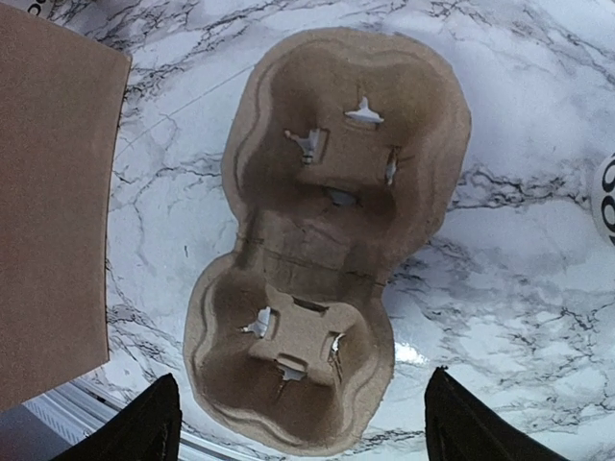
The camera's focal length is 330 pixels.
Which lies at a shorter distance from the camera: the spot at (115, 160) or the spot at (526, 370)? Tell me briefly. The spot at (526, 370).
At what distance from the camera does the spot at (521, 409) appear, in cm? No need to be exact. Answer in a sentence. The depth is 15 cm.
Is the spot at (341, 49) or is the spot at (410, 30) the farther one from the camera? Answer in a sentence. The spot at (410, 30) is further away.
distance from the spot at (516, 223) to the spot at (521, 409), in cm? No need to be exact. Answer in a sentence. The distance is about 12 cm.
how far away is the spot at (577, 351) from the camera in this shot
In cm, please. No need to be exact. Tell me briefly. Approximately 14 cm.
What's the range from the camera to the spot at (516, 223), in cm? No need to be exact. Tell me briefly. Around 15 cm.
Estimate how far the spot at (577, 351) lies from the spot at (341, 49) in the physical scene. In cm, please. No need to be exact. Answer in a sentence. They're about 22 cm apart.
